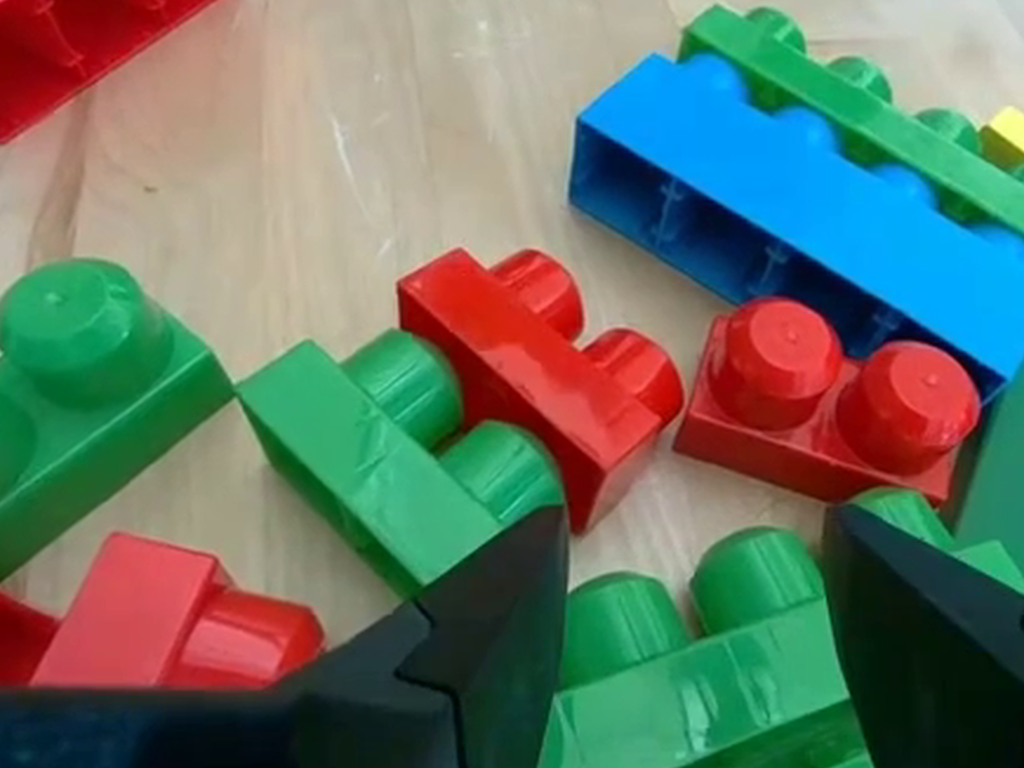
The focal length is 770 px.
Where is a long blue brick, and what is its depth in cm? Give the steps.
Pixel: (721, 182)
Edges: (597, 102), (1022, 359)
Apparent size = sqrt((1022 - 597)**2 + (359 - 102)**2) = 497 px
True size ~ 12.5 cm
Distance = focal length * true size / apparent size = 770 * 12.5 / 497 = 19.4 cm
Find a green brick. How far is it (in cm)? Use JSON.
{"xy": [10, 444], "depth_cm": 14.6}
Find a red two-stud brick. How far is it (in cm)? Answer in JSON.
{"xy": [589, 396], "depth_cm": 15.9}
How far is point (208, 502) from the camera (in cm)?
17.0
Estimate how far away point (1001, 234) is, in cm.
20.2
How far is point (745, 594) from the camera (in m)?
0.152
